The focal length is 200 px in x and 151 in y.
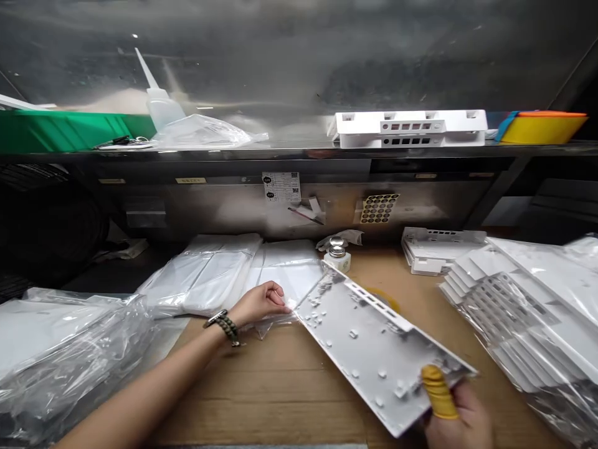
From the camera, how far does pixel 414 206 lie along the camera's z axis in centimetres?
55.4

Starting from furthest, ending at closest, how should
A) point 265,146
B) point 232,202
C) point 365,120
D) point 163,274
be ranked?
1. point 232,202
2. point 163,274
3. point 265,146
4. point 365,120

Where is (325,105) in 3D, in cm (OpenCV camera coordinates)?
(5.5, -32.5, 40.1)

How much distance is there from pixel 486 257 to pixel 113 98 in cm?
83.6

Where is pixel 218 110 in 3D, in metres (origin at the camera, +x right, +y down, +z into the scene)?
(-0.168, -0.320, 0.429)

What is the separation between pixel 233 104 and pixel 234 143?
0.166 meters

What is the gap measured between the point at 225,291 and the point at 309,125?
516 mm

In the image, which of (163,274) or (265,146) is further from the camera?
(163,274)

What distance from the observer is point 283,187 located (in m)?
0.524

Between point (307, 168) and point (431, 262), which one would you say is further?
point (307, 168)

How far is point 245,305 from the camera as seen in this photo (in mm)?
355

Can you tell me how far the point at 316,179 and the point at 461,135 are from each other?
1.812 feet

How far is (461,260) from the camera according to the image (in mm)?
359

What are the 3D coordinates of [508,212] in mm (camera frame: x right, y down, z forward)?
(713, -55, 609)

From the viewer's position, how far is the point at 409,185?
0.515m

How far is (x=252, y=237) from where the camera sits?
2.149ft

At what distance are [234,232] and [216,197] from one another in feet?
0.602

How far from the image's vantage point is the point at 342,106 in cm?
39.8

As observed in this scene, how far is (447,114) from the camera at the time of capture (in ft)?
0.913

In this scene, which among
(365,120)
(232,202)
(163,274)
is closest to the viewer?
(365,120)

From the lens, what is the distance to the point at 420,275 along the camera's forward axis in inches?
19.08

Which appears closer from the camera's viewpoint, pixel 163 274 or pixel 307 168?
pixel 163 274

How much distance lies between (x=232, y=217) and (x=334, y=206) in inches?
13.99
